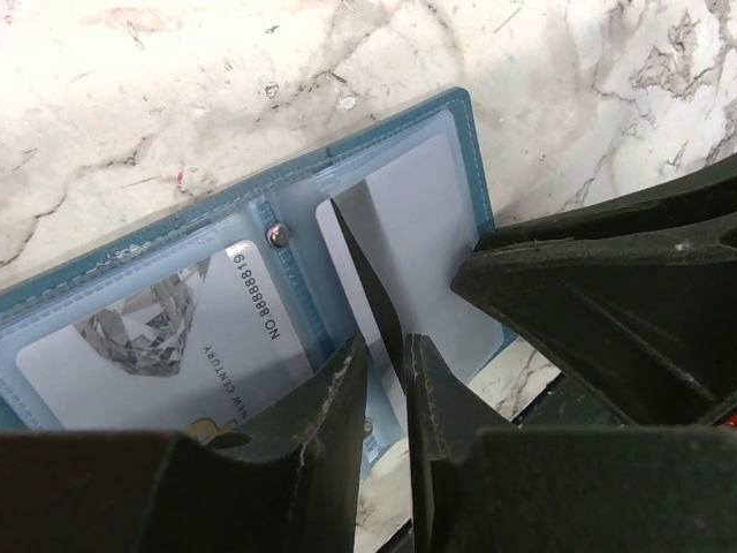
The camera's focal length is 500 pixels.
What's the range from the camera to the card holder seen at x=476, y=176? No need to be exact. 18 centimeters or so.
Which is further off, point x=388, y=482 or point x=215, y=169? point x=388, y=482
What's the depth of point x=33, y=404 in this frame? No need to be exact. Its depth is about 11 centimeters.
So how far away from us is the plain silvery-grey card seen at x=427, y=220 in this picture? No need to be exact. Somewhere near 16 centimeters.
Estimate the camera's range to point x=282, y=353. No need to be exact. 14 centimeters from the camera.
Distance from camera to point x=613, y=327 minus distance to point x=281, y=441: what is it? No need to be exact. About 6 centimeters further away.
